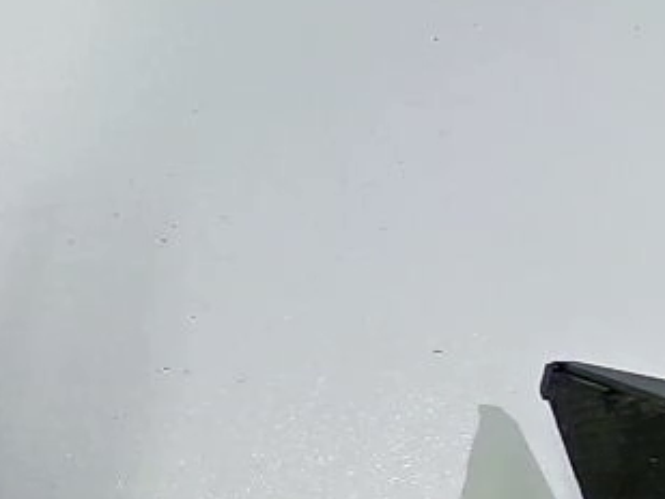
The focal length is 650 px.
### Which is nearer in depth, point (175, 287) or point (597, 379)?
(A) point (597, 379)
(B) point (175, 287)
A

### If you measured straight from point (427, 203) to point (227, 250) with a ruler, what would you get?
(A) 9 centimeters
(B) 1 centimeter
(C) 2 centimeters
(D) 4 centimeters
D

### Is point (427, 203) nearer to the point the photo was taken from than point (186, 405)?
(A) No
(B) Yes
A

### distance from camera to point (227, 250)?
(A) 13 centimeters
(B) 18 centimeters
A

